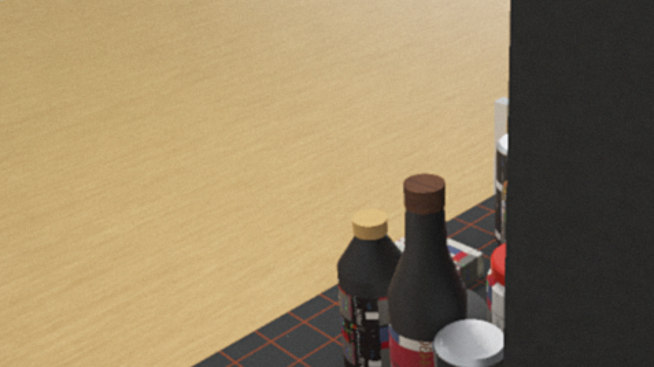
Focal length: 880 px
> Depth of the point at column 636, row 149 from the viewer? Give it in centimeters.
Maybe 43.4 centimetres.
> How much further from the lens than the bottle at column 366, row 296 is the point at column 200, row 260? Give it in centimeters.
Roughly 151.9 centimetres farther from the camera.
> How far is the point at column 606, row 286 located from the bottle at column 366, row 296? Give it in centimeters.
That's roughly 29.6 centimetres.
> Please tell me whether the point at column 554, row 344 or the point at column 299, row 196 is farther from the camera.
It's the point at column 299, row 196.
> Give an estimate of the distance between the point at column 554, row 344 and the point at column 200, row 260. Give it in centimeters.
They're about 180.9 centimetres apart.
